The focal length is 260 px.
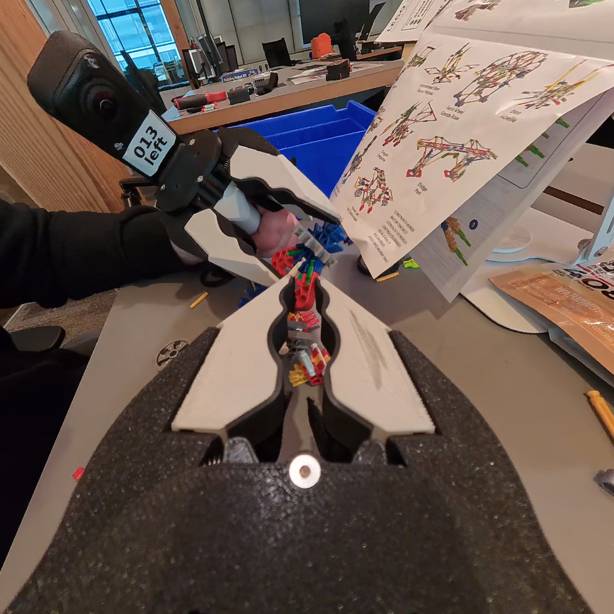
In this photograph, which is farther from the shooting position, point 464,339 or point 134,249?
point 134,249

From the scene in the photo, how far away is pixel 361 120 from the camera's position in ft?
1.406

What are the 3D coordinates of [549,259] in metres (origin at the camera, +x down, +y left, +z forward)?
(-0.046, -0.234, 0.249)

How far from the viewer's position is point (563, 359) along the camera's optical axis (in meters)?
0.189

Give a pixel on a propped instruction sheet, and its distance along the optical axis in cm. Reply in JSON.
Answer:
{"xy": [465, 133], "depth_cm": 14.7}

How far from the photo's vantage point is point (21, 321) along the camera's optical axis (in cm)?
165.2

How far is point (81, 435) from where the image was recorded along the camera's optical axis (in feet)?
0.681

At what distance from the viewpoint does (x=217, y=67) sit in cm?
306.0

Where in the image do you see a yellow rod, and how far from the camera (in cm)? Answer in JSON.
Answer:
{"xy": [601, 412], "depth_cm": 15.8}

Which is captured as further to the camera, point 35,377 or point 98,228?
point 98,228

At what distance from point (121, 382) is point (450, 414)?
0.275 m

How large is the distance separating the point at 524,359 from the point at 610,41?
18.0cm

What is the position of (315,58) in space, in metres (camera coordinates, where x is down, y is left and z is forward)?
(-4.336, -0.142, 4.498)

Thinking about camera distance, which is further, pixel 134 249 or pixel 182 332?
pixel 134 249

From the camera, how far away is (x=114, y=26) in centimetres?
430.0

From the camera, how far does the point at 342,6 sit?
4.314 meters

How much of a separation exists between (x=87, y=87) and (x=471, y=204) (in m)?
0.249

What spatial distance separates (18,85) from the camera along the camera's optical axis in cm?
48.9

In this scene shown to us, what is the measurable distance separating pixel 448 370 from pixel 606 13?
0.205 m

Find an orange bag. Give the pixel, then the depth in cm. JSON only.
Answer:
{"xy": [564, 305], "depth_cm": 20.1}
